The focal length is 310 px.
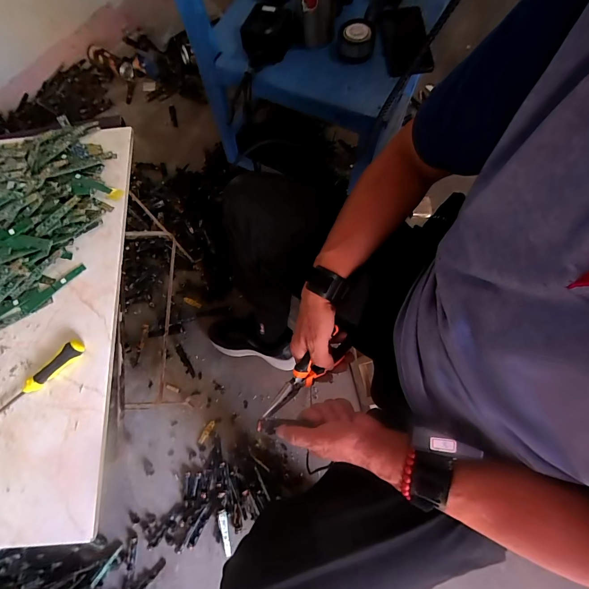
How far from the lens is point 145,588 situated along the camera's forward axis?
0.678 m

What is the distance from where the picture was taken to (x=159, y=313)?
872 millimetres

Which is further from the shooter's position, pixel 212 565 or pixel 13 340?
pixel 212 565

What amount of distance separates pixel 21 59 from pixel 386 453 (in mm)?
1346

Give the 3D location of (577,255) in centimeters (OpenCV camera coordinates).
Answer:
(20.2, -2.8, 22.2)

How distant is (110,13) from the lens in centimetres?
90.5

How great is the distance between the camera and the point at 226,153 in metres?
0.866

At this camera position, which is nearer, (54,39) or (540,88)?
(540,88)

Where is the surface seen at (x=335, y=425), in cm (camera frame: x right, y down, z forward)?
(4.8, 15.7, 37.2)

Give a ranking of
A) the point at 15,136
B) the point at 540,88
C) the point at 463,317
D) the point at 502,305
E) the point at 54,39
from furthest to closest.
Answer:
1. the point at 54,39
2. the point at 15,136
3. the point at 463,317
4. the point at 502,305
5. the point at 540,88

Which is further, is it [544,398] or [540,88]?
[544,398]

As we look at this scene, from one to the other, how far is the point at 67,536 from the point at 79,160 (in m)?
0.508

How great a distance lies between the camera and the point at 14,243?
1.410ft

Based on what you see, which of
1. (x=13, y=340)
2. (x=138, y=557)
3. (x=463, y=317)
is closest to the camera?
(x=463, y=317)

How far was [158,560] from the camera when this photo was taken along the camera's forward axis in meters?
0.699

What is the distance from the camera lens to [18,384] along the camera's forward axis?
401 millimetres

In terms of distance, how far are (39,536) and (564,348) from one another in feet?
1.799

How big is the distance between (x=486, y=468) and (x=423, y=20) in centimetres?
72.4

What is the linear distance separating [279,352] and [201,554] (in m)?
0.487

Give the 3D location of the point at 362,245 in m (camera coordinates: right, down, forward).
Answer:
(0.088, -0.064, 0.399)

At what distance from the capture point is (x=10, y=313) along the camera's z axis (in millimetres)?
429

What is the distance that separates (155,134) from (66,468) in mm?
928

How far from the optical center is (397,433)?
36.5 centimetres
